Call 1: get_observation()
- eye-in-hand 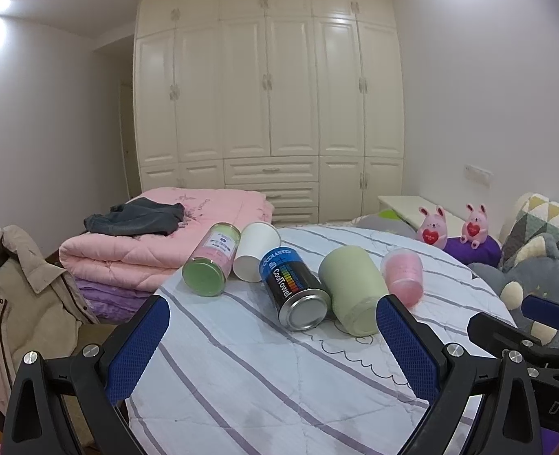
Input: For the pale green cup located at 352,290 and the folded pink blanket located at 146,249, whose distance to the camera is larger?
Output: The folded pink blanket
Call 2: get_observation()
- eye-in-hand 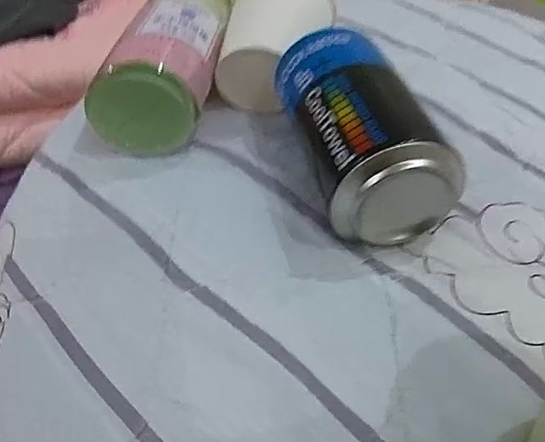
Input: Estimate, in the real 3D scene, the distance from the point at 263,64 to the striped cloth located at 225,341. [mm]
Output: About 163 mm
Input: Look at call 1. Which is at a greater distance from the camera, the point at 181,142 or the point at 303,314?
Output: The point at 181,142
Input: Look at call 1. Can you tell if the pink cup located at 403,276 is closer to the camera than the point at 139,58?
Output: Yes
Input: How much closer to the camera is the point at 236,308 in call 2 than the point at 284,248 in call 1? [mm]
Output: 140 mm
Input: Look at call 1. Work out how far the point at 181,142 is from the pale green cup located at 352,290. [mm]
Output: About 2055 mm
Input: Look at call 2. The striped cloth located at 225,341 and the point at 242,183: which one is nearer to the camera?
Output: The striped cloth located at 225,341
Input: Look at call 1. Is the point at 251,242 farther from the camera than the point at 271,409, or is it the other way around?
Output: The point at 251,242
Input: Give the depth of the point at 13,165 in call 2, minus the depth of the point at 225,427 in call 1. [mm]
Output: 685 mm
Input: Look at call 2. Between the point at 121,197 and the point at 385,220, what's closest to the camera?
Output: The point at 385,220
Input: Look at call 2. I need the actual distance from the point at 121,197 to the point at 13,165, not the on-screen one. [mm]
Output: About 698 mm
